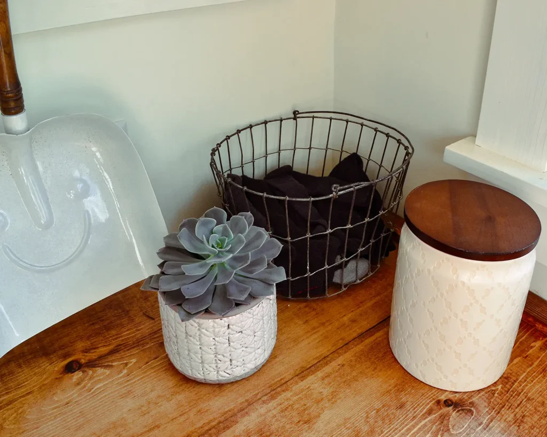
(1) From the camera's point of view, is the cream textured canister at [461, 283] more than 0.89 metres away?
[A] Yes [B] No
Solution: [B]
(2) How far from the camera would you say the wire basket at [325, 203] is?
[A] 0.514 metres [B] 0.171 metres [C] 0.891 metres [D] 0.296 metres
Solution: [C]
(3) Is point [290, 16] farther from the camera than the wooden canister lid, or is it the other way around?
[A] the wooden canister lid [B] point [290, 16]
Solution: [B]
